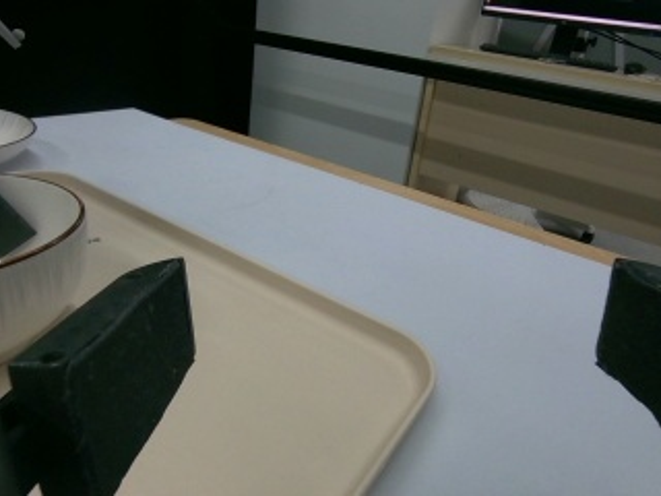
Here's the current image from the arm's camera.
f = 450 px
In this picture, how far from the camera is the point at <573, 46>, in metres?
About 1.326 metres.

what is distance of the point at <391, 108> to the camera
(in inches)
About 57.0 inches.

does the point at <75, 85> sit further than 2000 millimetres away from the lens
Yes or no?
No.

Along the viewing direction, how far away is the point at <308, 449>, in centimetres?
About 18.5 centimetres.

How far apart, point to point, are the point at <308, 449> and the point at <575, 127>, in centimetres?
About 129.5 centimetres.

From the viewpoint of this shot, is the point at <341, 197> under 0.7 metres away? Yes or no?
Yes.

